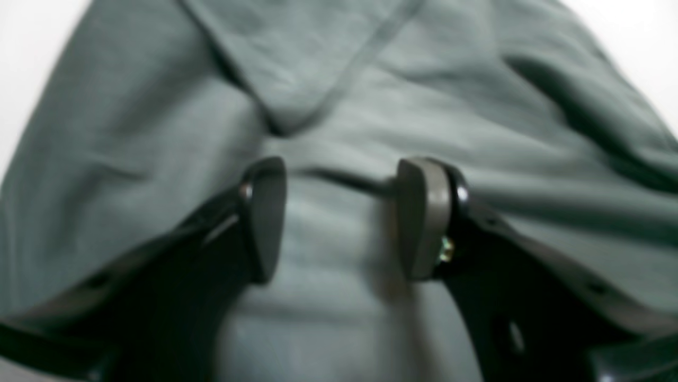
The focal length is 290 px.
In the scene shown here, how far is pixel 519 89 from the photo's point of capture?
151mm

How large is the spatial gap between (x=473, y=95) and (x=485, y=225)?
0.325 feet

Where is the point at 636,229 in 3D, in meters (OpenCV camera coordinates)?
(0.136, 0.016, 0.132)

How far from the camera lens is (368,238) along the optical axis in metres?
0.120

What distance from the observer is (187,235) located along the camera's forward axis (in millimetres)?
68

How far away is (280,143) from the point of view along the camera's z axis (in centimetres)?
12.4

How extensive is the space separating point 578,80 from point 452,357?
15.1 cm

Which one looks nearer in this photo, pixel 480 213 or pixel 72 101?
pixel 480 213

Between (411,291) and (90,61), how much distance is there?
0.170 m

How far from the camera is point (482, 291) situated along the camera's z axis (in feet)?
0.254

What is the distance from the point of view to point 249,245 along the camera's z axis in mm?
87

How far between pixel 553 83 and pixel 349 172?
122 mm

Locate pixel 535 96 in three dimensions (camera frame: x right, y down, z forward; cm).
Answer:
(10.1, -5.1, 15.2)

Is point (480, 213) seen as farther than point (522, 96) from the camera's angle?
No

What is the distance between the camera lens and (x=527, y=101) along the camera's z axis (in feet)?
0.496

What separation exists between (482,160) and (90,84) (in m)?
0.174

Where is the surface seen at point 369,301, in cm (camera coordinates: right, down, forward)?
(1.0, 4.5, 12.0)

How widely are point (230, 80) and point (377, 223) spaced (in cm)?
9.3

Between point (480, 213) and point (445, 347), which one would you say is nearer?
point (480, 213)

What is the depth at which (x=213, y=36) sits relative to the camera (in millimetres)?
133

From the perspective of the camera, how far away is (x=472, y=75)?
5.89 inches
